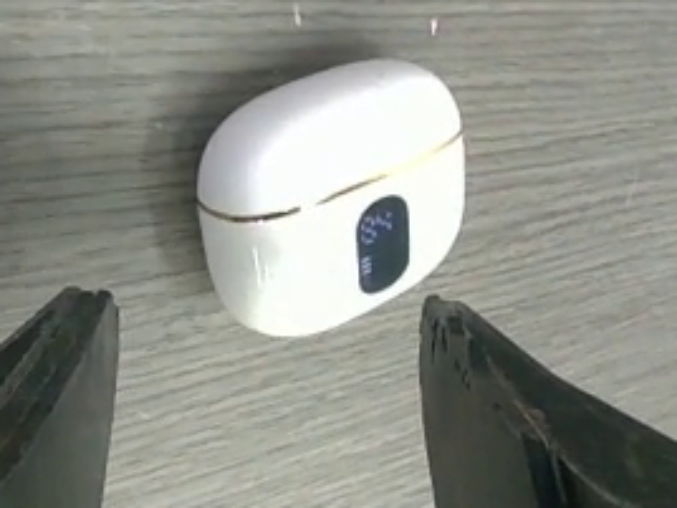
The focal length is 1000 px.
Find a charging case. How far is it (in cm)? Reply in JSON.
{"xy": [334, 178], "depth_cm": 16.4}
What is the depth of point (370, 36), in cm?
18.9
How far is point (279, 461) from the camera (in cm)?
20.9
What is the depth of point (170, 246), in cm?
17.6
